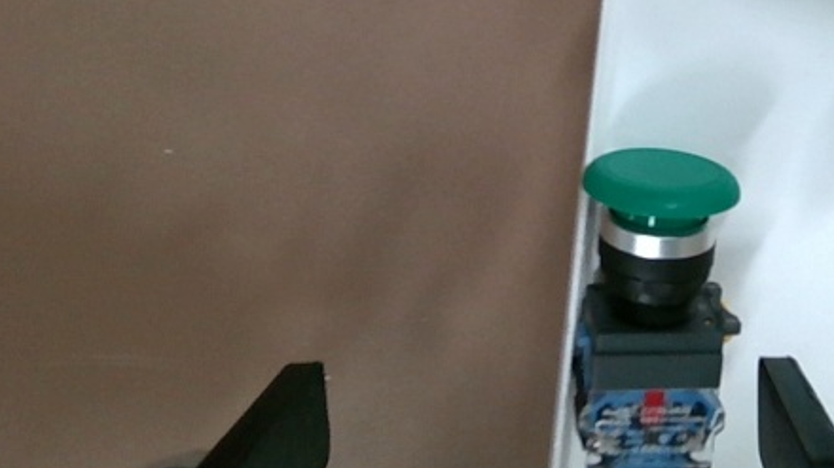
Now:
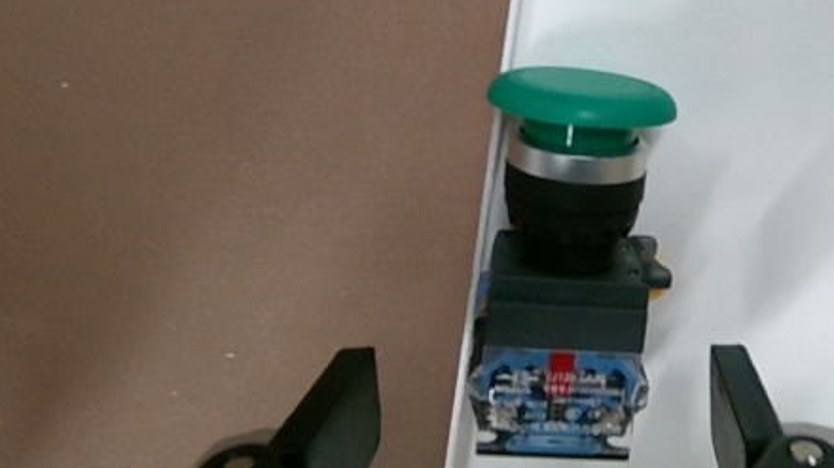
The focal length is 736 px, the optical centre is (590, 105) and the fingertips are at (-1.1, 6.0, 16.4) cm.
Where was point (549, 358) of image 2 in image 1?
[644, 396]
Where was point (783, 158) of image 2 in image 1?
[820, 202]
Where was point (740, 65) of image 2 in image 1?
[780, 128]
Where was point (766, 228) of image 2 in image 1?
[812, 265]
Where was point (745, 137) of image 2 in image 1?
[788, 187]
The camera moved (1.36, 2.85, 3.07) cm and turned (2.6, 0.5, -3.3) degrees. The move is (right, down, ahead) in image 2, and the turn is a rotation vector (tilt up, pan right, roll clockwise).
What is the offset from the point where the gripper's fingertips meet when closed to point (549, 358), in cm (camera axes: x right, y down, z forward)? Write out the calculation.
Same point in image 1: (644, 396)
Lens distortion: small
With the camera's turn undone = (644, 396) rotated by (-2.6, -0.5, 3.3) degrees = (620, 438)
Parallax in y = 438 − 358 = 80 px
Pixels from centre = 438 − 105 = 333 px
Depth = (focal length × move down − pixels from centre × move ahead) ÷ parallax = (736 × 2.85 − 333 × 3.07) ÷ 80 = (2097.6 − 1022.31) ÷ 80 = 1075.29 ÷ 80 = 13.4 cm
Right of the camera = (x − centre x) × depth ÷ focal length = (549 − 590) × 13.4 ÷ 736 = -0.7 cm
Down from the camera = (y − centre y) × depth ÷ focal length = (358 − 105) × 13.4 ÷ 736 = 4.6 cm
Offset = (right, down, depth) − fingertips = (-0.7, 4.6, 13.4) − (-1.1, 6.0, 16.4) = (0.4, -1.4, -3.0) cm
Would the fingertips close on that exact spot? maybe
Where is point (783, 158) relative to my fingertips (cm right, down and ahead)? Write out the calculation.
Same point in image 1: (820, 202)
Lens distortion: small
With the camera's turn undone = (820, 202) rotated by (-2.6, -0.5, 3.3) degrees = (808, 249)
Parallax in y = 249 − 158 = 91 px
Pixels from centre = 249 − 105 = 144 px
Depth = (focal length × move down − pixels from centre × move ahead) ÷ parallax = (736 × 2.85 − 144 × 3.07) ÷ 91 = (2097.6 − 442.08) ÷ 91 = 1655.52 ÷ 91 = 18.2 cm
Right of the camera = (x − centre x) × depth ÷ focal length = (783 − 590) × 18.2 ÷ 736 = 4.8 cm
Down from the camera = (y − centre y) × depth ÷ focal length = (158 − 105) × 18.2 ÷ 736 = 1.3 cm
Offset = (right, down, depth) − fingertips = (4.8, 1.3, 18.2) − (-1.1, 6.0, 16.4) = (5.9, -4.7, 1.8) cm
Would the fingertips close on that exact spot? no
